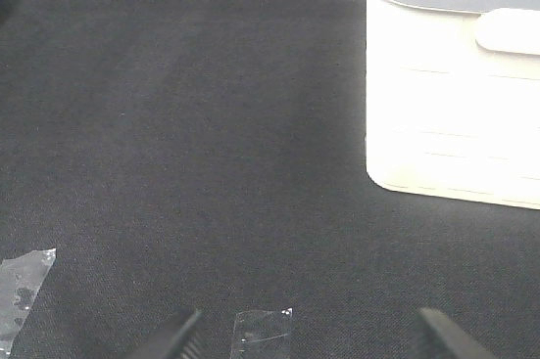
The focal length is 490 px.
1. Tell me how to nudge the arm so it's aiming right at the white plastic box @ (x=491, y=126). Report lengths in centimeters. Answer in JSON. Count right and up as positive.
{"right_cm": 14.8, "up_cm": 0.3}
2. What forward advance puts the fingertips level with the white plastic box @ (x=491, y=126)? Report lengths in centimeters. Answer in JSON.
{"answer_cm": 27.3}
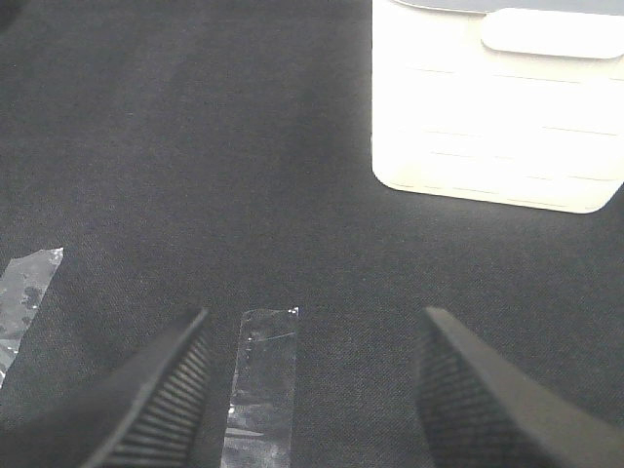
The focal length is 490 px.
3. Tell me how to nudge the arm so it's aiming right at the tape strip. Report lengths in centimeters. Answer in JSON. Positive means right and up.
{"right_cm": -3.1, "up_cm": -16.4}
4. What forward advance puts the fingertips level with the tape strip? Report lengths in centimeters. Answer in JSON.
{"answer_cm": 18.7}
